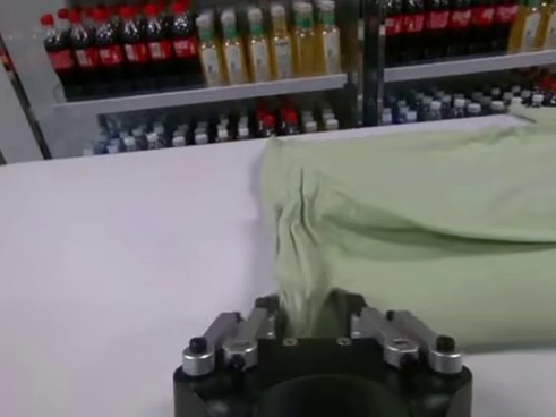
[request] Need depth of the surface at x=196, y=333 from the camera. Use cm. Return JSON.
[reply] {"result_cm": 23.5}
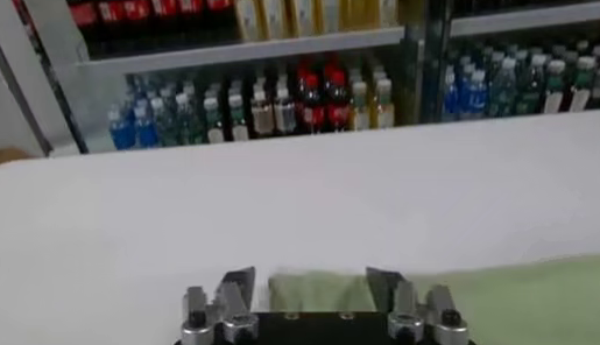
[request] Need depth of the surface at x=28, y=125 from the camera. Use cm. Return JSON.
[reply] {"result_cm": 179.0}
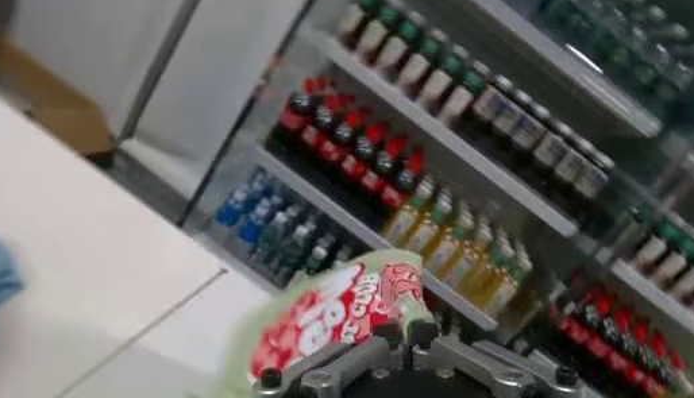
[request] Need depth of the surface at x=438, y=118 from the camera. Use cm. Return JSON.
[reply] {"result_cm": 124.1}
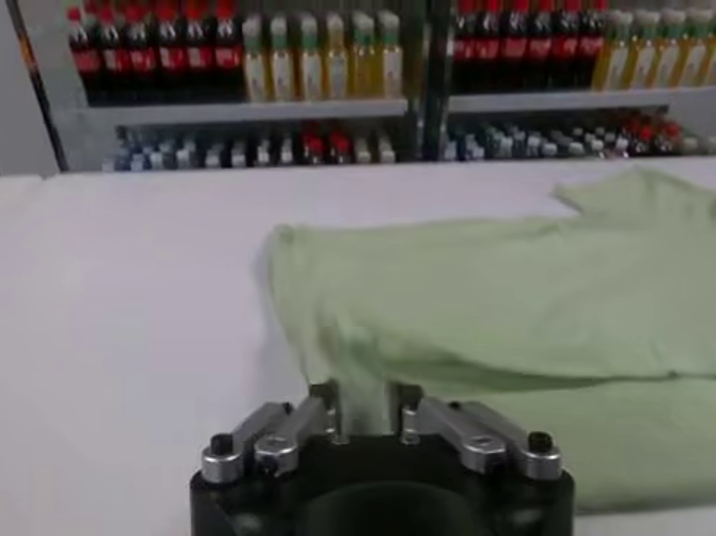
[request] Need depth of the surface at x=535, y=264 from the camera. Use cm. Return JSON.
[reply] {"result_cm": 45.8}
